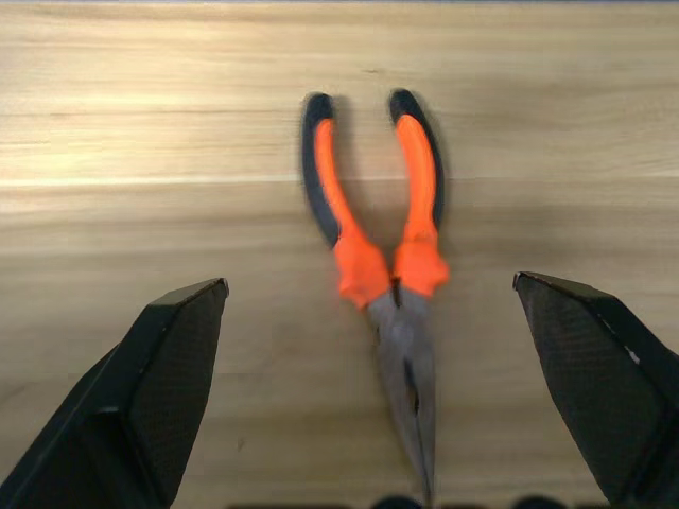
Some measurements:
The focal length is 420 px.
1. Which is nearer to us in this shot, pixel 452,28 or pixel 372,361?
Pixel 372,361
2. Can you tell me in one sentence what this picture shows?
A pair of long-nose pliers with orange and black handles lies on a light wooden surface between two black gripper fingers.
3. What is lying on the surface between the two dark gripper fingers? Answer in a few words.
A pair of pliers
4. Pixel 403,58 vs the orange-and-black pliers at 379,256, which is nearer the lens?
The orange-and-black pliers at 379,256
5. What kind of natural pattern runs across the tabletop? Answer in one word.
Woodgrain
